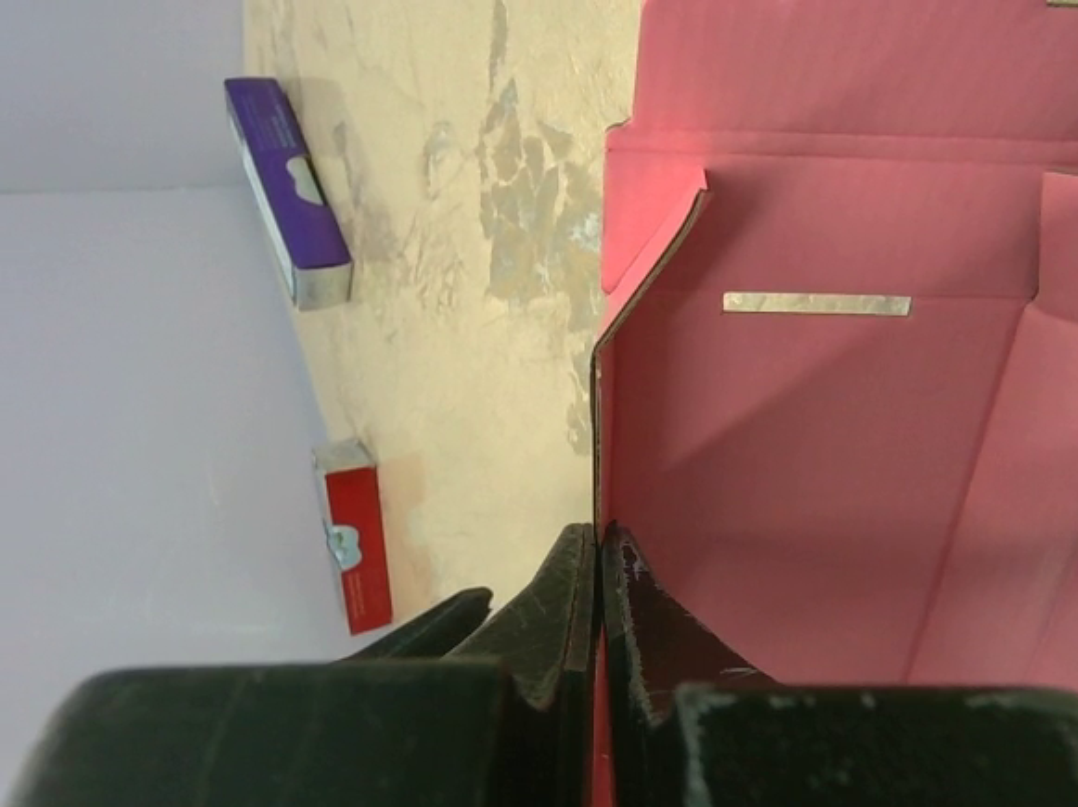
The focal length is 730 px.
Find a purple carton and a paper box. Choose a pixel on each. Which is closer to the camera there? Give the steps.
Purple carton: pixel (299, 217), depth ≈ 51.9 cm
Paper box: pixel (893, 425), depth ≈ 15.0 cm
Compare the depths: 15.0 < 51.9
Answer: paper box
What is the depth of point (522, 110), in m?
0.270
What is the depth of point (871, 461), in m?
0.154
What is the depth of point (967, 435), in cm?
14.9
